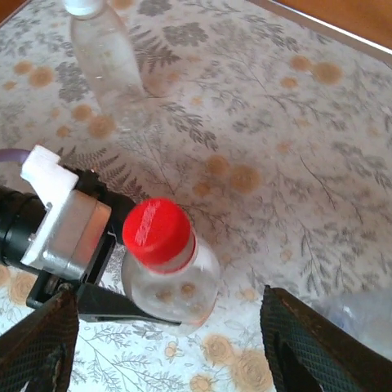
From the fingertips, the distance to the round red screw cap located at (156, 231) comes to 5.6 centimeters.
